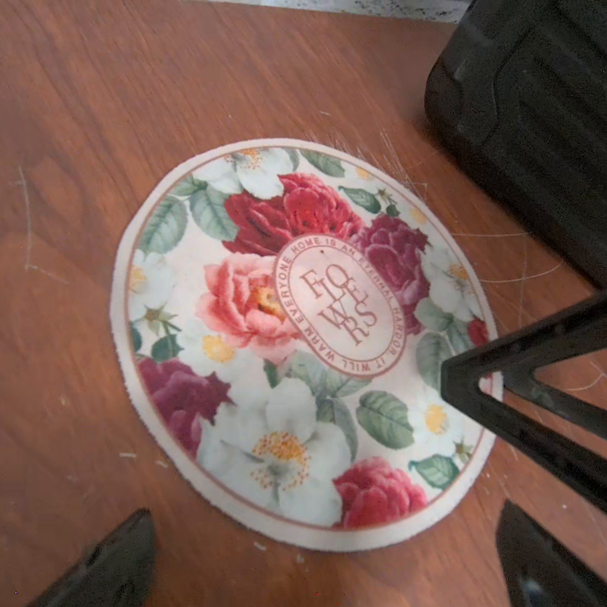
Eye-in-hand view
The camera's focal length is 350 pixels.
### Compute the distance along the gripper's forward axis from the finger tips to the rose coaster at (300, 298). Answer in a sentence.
Ignoring sideways offset, the rose coaster at (300, 298) is ahead of the fingertips along the tool axis by 7.5 centimeters.

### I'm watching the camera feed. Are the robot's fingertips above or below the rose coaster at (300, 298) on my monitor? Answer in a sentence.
In the photo, the robot's fingertips are below the rose coaster at (300, 298).

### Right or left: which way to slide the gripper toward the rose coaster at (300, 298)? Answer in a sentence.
With respect to the fingers, the rose coaster at (300, 298) is located on the left.

